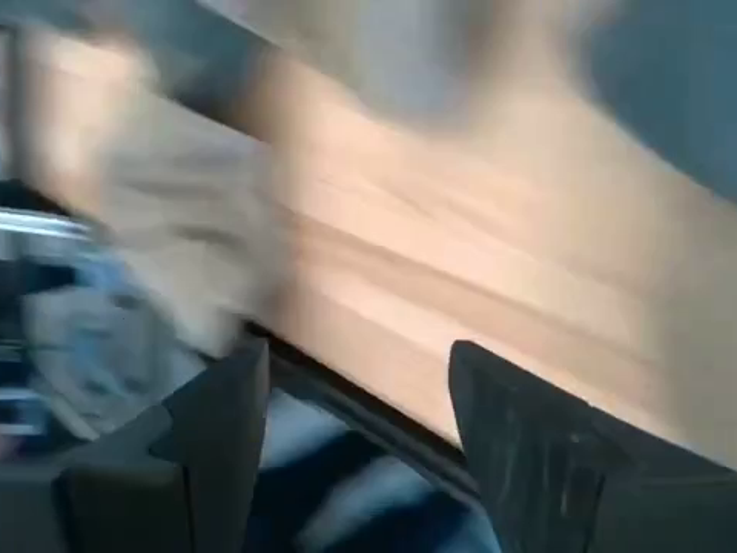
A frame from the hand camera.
Q1. Less than 39 centimetres between the lens and the spot at (x=390, y=201)? True or false?
A1. true

Q2. For this image, determine the depth of the spot at (x=234, y=142). In centimeters, please.
A2. about 31.7 centimetres

Q3. Is the spot at (x=206, y=137) nearer the camera than the spot at (x=551, y=65), or is it the reverse?
A3. the spot at (x=551, y=65)

Q4. What's the straight distance from the spot at (x=390, y=201) over to the spot at (x=234, y=142) in centimeters?
A4. about 12.0 centimetres

Q5. Is the spot at (x=19, y=122) further away from the camera than the spot at (x=361, y=458)? True or false?
A5. true

